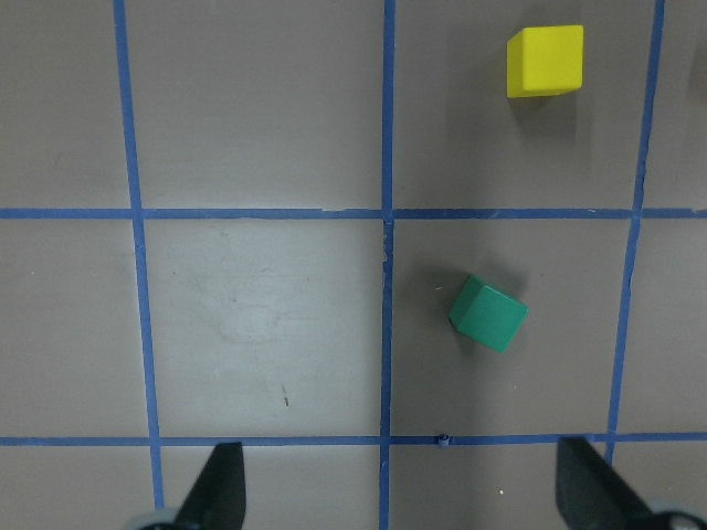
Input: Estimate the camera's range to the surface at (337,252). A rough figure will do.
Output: Around 50 cm.
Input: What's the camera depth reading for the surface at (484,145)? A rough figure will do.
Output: It's about 48 cm away.
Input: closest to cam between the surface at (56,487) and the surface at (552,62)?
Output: The surface at (552,62) is nearer.
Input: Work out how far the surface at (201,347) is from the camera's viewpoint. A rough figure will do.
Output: The camera is 52 cm from the surface at (201,347).
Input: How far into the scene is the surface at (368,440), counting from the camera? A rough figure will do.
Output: It's about 54 cm away.
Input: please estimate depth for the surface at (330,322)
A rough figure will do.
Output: Close to 51 cm.
